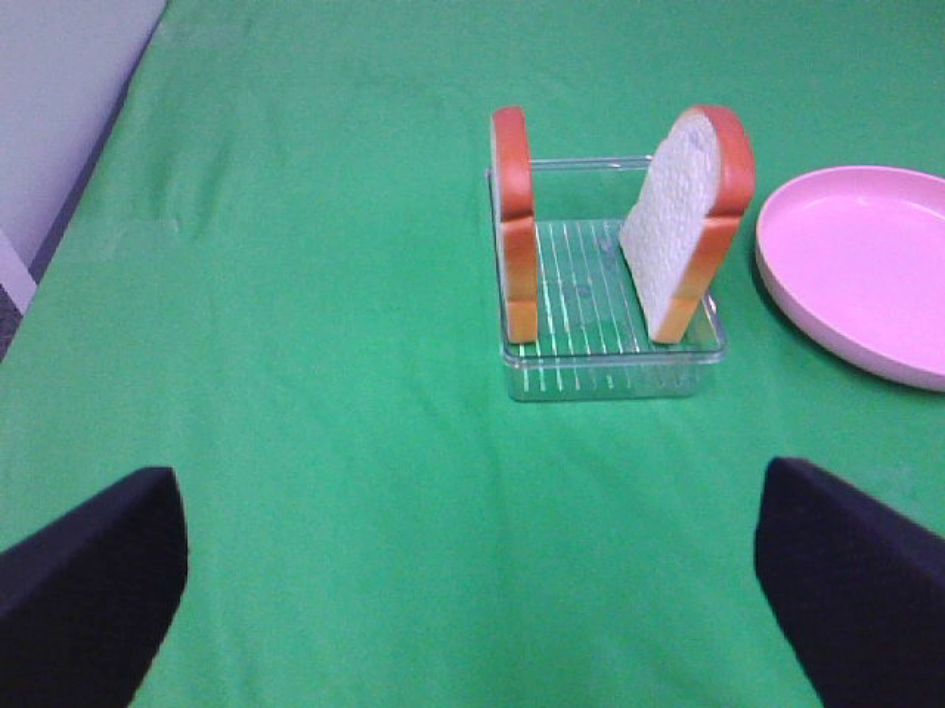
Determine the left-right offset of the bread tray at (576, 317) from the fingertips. Right 0.081 m
